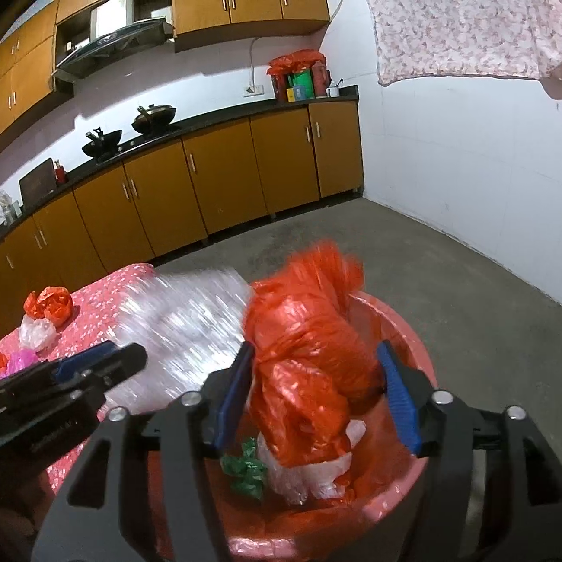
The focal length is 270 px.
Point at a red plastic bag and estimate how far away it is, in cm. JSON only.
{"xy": [314, 365], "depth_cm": 9.3}
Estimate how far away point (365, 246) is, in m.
1.298
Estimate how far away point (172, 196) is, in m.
1.299
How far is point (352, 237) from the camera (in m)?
1.381
